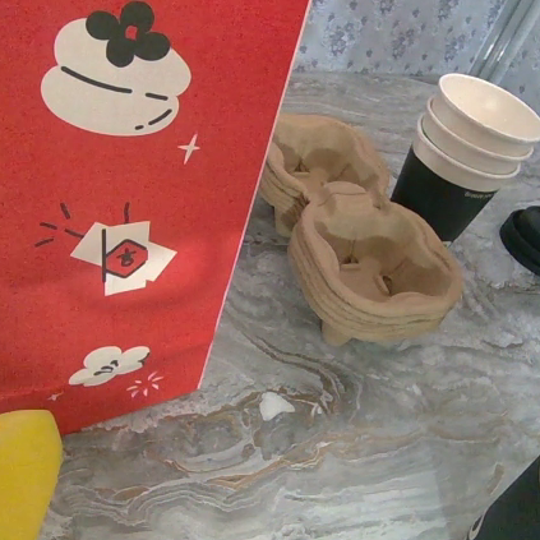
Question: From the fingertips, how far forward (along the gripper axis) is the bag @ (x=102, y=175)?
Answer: 0.086 m along the approach axis.

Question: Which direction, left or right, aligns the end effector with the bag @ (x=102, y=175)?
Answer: My answer: left.

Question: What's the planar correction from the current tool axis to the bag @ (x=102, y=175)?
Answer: Move 0.066 m to the left and 0.024 m up.

